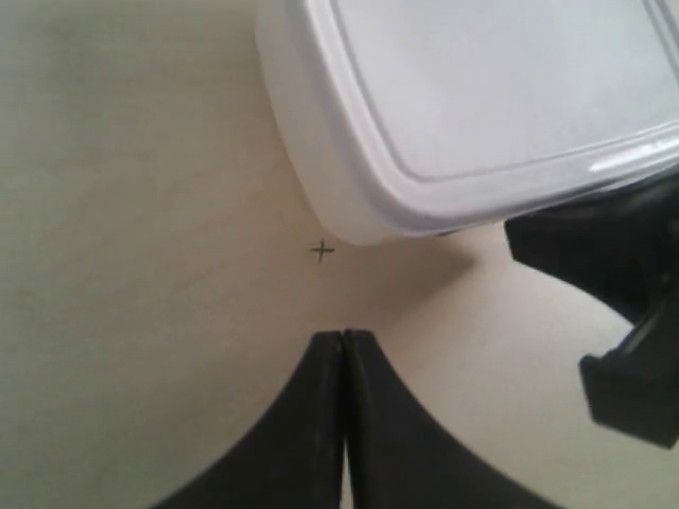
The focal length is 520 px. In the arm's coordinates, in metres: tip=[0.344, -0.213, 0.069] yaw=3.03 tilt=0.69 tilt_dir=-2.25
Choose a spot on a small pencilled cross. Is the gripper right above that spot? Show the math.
Small pencilled cross: pixel (324, 251)
Where the gripper would land: (249, 358)
Offset right in the picture: about 0.031 m
Offset up in the picture: about 0.043 m
Picture right, in the arm's axes = (cos(yaw), sin(yaw)) = (cos(3.03), sin(3.03)) = (-0.994, 0.111)
Picture up, in the arm's axes = (-sin(yaw), cos(yaw)) = (-0.111, -0.994)
Move = offset right * picture right + offset up * picture up = 0.031 * (-0.994, 0.111) + 0.043 * (-0.111, -0.994) = (-0.036, -0.039) m
Goal = tip + move = (0.344, -0.213) + (-0.036, -0.039) = (0.308, -0.252) m
Length of the move = sqrt((-0.036)^2 + (-0.039)^2) = 0.053 m
Lined up (within 0.02 m)? 0.053 >= 0.02, so no
